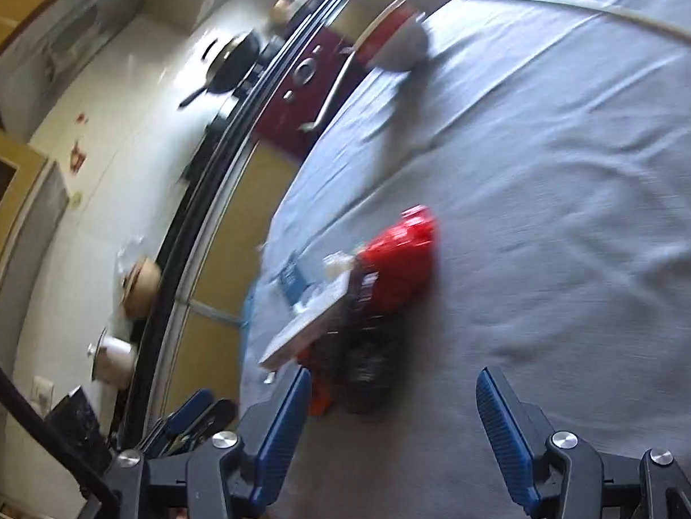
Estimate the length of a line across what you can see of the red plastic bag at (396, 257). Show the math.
Actual size ≈ 5.5 cm
Edge pixels: (377, 236), (424, 288)
Size in the image = √((424 - 377)² + (288 - 236)²) = 70 px
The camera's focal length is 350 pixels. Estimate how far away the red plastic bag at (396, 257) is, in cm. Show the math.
Distance = focal length × actual size / size in the image = 350 × 5.5 / 70 = 27.5 cm
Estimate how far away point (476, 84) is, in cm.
33.1
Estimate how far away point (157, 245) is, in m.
1.061
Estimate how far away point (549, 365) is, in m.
0.175
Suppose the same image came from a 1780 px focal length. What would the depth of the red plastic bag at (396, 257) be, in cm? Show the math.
Distance = focal length × actual size / size in the image = 1780 × 5.5 / 70 = 139.9 cm
